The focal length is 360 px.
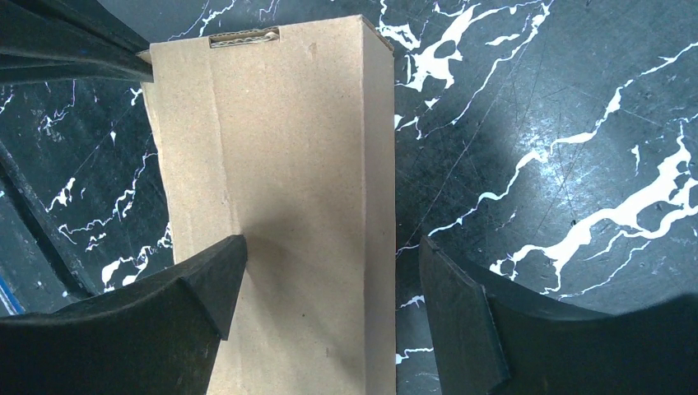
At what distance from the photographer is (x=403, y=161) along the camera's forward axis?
0.168 metres

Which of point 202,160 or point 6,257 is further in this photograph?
point 6,257

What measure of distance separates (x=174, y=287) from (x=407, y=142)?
11.5 centimetres

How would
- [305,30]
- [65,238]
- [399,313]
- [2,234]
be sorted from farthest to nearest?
[2,234] → [65,238] → [399,313] → [305,30]

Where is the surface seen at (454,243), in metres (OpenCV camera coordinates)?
(0.049, 0.020, 0.167)

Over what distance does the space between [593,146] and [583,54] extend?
36 millimetres

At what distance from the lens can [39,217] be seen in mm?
272

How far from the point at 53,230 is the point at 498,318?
32.2 centimetres

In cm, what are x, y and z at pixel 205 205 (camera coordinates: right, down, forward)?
(-6.1, 0.2, 15.0)

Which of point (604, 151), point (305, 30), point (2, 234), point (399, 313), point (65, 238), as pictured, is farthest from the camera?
point (2, 234)

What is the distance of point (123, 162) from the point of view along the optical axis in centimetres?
22.9

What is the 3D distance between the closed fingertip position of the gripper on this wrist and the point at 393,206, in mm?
37

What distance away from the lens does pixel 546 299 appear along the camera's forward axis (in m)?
0.078

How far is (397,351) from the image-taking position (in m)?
0.187

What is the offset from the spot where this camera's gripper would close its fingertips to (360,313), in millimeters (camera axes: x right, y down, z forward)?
(12, 25, -15)

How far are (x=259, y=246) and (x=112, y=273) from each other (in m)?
0.174

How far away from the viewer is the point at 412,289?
7.01 inches

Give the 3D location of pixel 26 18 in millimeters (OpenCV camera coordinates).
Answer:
(-106, -60, 117)

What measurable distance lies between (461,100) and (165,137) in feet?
0.418

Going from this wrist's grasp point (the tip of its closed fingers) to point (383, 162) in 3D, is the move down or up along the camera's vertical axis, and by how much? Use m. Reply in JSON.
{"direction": "up", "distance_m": 0.033}

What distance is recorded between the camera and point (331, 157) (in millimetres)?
126

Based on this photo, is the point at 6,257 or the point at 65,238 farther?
the point at 6,257

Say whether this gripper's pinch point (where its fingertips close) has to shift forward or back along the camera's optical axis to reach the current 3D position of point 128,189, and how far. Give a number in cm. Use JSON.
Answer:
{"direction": "forward", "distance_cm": 8.2}

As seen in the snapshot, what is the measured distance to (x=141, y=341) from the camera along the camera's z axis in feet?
0.239

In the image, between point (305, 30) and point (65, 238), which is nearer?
point (305, 30)

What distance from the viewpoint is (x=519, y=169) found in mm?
152

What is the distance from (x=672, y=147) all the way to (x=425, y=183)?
93mm
